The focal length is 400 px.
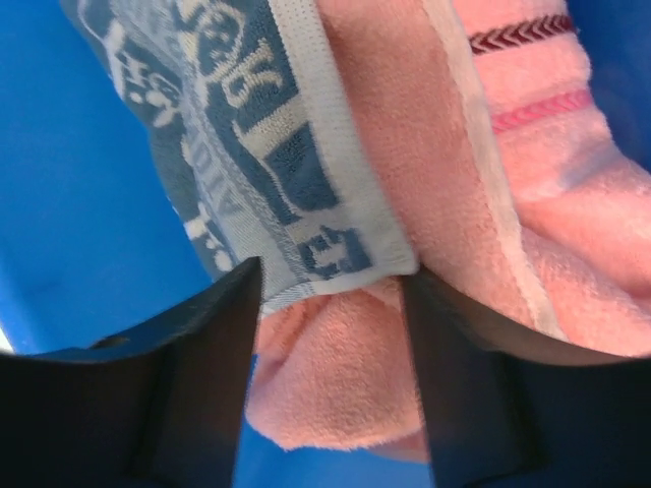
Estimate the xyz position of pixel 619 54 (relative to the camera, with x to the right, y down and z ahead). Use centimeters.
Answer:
(13.6, -8.5, 18.7)

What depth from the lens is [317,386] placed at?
0.472 ft

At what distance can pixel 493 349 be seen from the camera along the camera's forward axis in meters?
0.067

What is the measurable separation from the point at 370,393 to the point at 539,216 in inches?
3.71

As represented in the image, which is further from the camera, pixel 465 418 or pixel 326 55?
pixel 326 55

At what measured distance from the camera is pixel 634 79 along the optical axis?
0.188 metres

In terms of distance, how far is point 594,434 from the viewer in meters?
0.043

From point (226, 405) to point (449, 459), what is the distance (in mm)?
54

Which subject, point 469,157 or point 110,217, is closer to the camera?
point 469,157

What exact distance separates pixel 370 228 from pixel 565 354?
6.9cm

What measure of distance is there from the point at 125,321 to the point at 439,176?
0.587ft

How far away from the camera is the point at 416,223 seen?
0.396ft

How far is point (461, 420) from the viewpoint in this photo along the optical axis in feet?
0.266

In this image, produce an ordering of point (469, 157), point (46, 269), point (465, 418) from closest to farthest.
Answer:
point (465, 418) < point (469, 157) < point (46, 269)

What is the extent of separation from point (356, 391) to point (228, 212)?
84mm

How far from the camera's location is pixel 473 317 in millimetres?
87

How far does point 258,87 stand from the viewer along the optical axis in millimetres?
129

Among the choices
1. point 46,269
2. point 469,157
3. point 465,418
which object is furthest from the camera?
point 46,269

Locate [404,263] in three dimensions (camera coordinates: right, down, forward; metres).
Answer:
(0.023, 0.008, 0.124)

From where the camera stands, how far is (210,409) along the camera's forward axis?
0.088m

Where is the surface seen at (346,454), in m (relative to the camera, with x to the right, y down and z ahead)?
(0.011, 0.135, 0.246)

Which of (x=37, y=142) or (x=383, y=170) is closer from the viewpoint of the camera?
(x=383, y=170)

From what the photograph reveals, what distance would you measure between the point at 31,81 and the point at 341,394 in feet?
0.721
